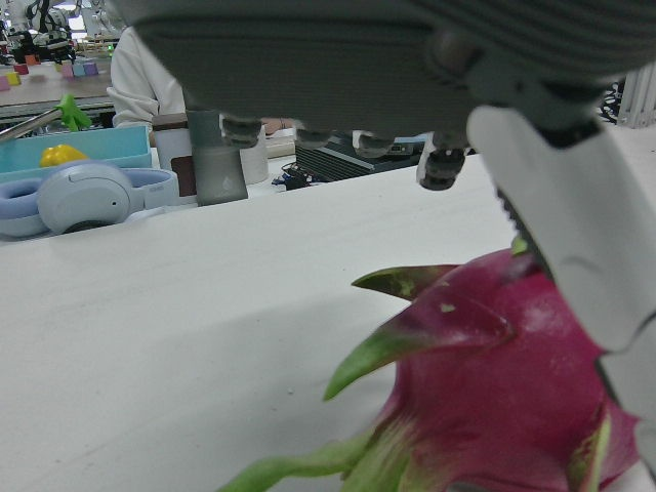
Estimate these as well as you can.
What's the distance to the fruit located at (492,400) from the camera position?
162 millimeters.
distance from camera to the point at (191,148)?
738 millimeters.
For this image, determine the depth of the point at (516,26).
64 millimeters.
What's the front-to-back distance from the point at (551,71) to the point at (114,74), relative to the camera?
1281 millimeters.
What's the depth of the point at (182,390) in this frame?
274 millimeters.
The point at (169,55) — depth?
84 millimeters.
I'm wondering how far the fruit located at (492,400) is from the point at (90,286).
336 millimeters.
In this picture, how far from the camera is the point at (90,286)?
386 millimeters.
